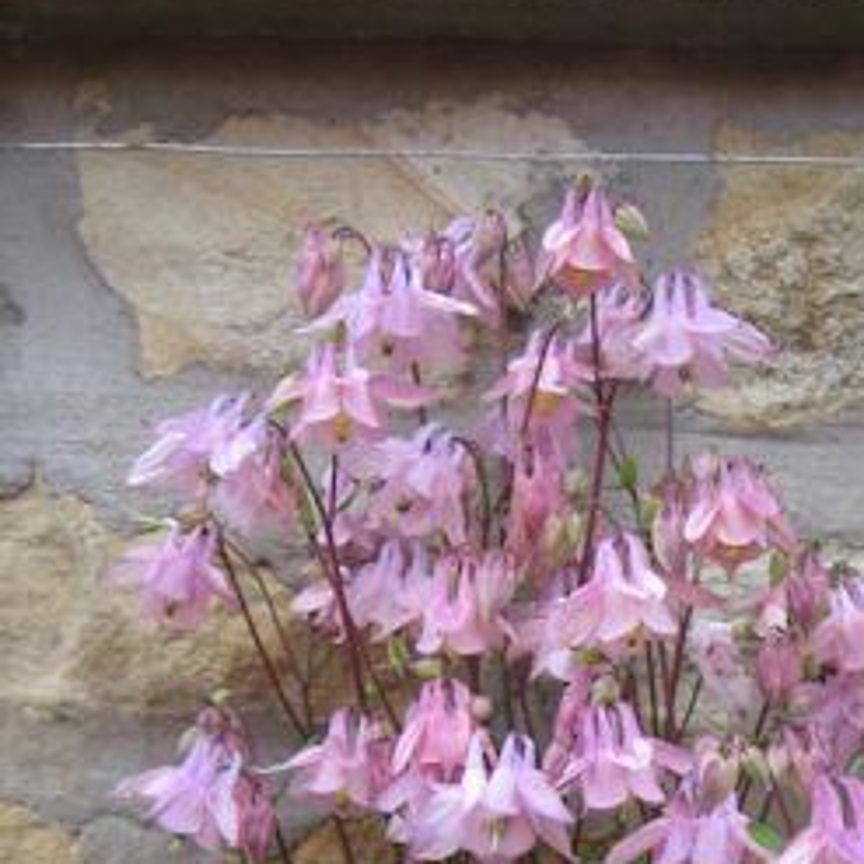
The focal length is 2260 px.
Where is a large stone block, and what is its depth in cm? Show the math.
Pixel: (264, 208)
Opposite edges: (106, 278), (557, 120)
Span in pixels = sqrt((557 - 106)^2 + (278 - 120)^2) = 478 px
Physical span: about 22.9 cm
Depth = focal length * physical span / span in pixels = 2260 * 22.9 / 478 = 108.3 cm
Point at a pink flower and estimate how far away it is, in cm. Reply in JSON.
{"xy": [844, 848], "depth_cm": 84.8}
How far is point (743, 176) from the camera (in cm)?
109.7
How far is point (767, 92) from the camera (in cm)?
110.5
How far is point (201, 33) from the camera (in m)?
1.088
